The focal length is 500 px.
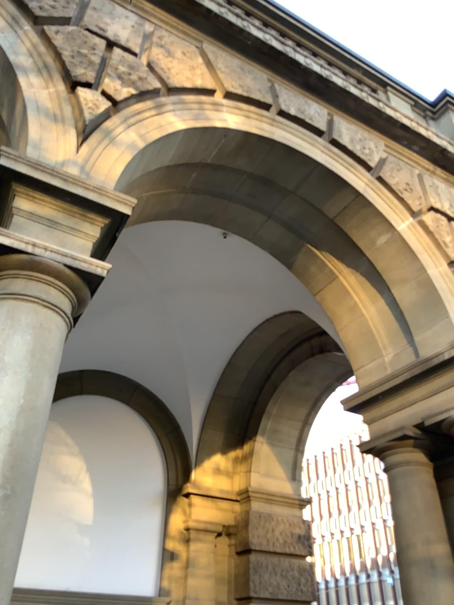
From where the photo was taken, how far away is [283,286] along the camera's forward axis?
4891mm

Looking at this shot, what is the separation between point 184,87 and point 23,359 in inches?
87.9

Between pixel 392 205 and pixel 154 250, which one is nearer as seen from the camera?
pixel 392 205

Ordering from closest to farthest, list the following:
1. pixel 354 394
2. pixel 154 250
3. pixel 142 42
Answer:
pixel 142 42 → pixel 354 394 → pixel 154 250

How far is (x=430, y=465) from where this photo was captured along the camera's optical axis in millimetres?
3549

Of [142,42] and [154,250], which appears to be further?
[154,250]

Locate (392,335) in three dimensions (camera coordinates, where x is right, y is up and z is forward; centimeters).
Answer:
(135, -32, 407)

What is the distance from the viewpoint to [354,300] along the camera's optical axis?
4324mm

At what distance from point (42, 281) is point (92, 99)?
4.01ft

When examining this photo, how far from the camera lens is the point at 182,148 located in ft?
11.0

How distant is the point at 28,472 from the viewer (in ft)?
5.58

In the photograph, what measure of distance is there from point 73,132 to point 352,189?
7.26ft

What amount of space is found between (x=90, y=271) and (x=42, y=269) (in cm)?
19

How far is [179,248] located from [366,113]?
6.73ft

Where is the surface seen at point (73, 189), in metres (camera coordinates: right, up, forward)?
(-0.69, 0.49, 2.26)

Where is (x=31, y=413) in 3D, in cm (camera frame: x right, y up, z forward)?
(-70, -42, 179)

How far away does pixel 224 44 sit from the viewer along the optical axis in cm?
385

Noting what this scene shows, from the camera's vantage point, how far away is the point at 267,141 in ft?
12.0

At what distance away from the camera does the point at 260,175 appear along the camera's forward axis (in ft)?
12.9

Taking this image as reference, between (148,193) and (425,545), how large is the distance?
305cm

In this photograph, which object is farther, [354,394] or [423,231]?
[354,394]

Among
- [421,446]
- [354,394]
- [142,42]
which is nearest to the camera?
[142,42]

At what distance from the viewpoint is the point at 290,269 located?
15.3 ft
